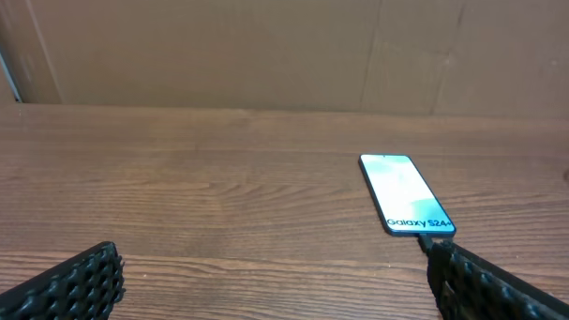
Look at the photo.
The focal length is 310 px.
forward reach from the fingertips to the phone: 0.207 metres
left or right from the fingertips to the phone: right
